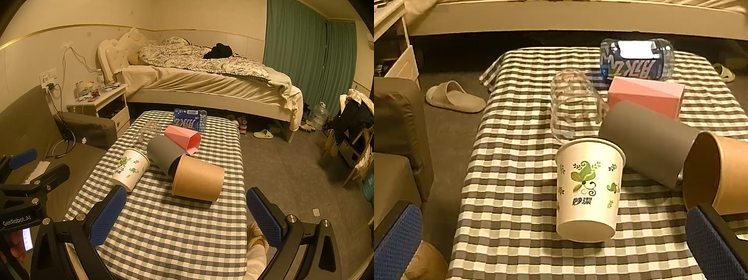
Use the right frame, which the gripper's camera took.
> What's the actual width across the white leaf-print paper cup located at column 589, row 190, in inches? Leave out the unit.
2.3
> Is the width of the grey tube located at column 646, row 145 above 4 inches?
no
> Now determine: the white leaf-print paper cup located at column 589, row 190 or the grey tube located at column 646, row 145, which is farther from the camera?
grey tube
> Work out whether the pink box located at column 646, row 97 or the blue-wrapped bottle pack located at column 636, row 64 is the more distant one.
blue-wrapped bottle pack
